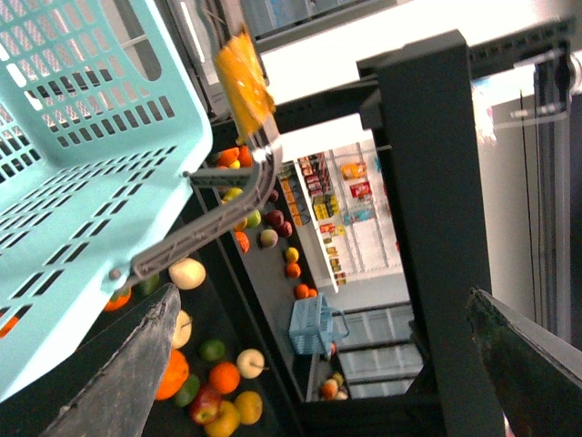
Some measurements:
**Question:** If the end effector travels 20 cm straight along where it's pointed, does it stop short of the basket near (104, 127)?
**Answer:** Yes.

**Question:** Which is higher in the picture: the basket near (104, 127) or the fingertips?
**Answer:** The basket near (104, 127).

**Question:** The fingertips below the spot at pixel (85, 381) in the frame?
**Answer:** No.

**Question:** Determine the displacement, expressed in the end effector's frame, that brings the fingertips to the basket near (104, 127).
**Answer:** 21.6 cm to the left, 4.0 cm down and 32.3 cm forward.

